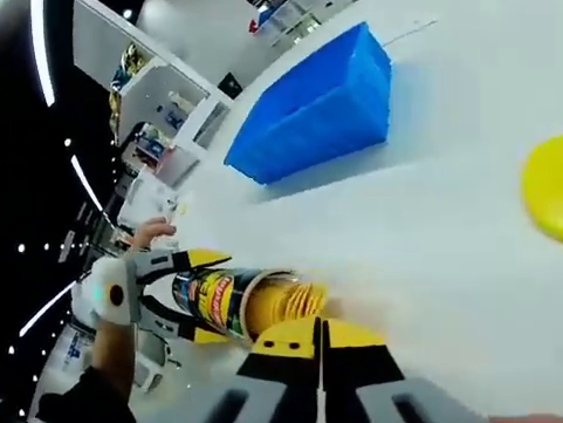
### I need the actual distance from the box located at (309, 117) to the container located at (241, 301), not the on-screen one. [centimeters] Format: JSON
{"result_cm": 16.9}

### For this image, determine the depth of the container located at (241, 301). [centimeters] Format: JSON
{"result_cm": 16.2}

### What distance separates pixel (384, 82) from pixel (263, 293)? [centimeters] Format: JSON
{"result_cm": 25.1}

